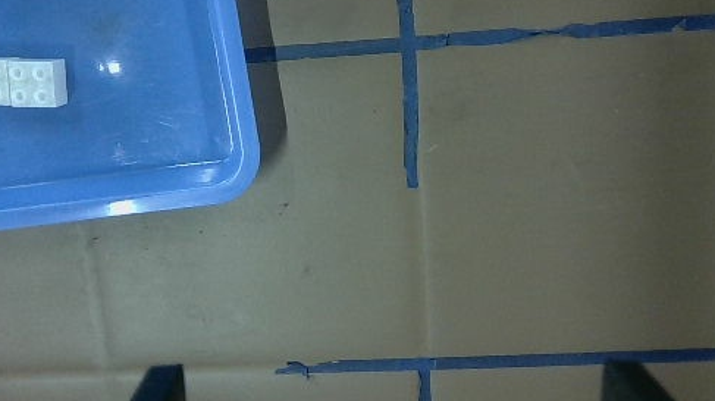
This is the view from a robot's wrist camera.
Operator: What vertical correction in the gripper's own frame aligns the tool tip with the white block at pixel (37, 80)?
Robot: 6.4 centimetres up
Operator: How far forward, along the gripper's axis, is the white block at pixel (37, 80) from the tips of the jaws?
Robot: 31.7 centimetres
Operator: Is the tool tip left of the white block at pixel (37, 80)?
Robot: No
